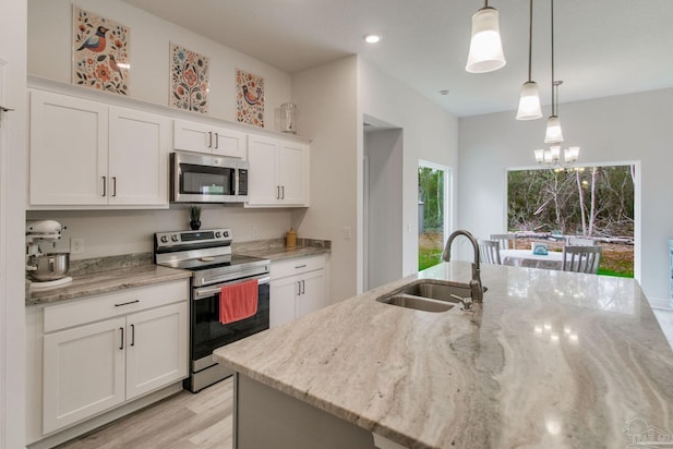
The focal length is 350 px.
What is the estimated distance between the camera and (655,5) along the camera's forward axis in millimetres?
2777

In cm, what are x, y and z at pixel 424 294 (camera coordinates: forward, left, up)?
(231, -57, -46)

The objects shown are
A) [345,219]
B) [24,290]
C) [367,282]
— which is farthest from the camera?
[367,282]

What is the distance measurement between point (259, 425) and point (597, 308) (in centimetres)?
164

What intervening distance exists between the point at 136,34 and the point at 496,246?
4.41 metres

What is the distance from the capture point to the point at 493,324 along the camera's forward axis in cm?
150

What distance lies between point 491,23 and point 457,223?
5.27 metres

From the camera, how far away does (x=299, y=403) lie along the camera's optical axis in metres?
1.08

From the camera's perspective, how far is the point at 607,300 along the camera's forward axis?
74.5 inches

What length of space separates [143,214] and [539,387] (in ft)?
9.62

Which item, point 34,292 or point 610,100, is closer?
point 34,292

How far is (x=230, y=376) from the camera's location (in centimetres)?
294

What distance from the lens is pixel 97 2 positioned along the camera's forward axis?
2.61m

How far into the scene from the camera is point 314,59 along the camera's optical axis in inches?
151

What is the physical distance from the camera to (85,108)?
230 centimetres

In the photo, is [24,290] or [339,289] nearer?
[24,290]

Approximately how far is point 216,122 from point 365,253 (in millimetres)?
2755

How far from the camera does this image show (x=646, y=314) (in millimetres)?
1643

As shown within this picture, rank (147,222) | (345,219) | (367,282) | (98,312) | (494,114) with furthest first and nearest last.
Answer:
(494,114) → (367,282) → (345,219) → (147,222) → (98,312)

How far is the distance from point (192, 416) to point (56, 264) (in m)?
1.31

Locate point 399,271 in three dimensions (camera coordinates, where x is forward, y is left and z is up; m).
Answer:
(4.72, -0.84, -0.63)

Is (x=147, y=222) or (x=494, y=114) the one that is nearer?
(x=147, y=222)

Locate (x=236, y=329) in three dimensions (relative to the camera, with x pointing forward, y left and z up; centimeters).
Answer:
(291, 82, -86)
